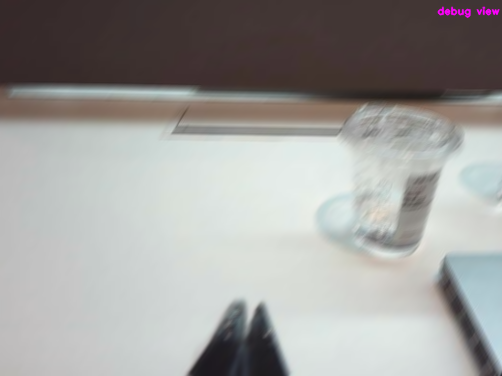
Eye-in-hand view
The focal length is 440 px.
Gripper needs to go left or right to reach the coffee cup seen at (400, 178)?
Right.
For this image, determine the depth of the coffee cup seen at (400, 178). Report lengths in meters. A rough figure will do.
Approximately 0.34 m.
